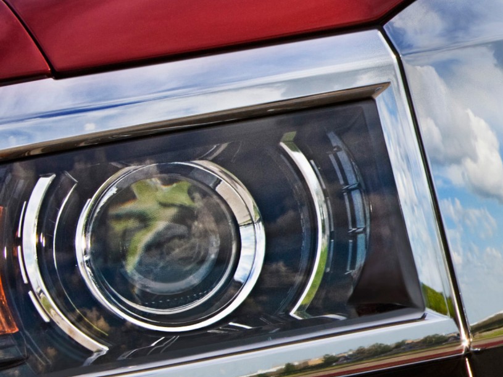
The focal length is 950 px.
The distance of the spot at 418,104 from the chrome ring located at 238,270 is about 13.1 centimetres.
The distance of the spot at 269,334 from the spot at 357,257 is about 6.2 centimetres.
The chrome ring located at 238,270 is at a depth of 50.7 centimetres.
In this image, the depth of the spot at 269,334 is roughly 49.9 centimetres.
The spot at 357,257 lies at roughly 51.3 centimetres from the camera.
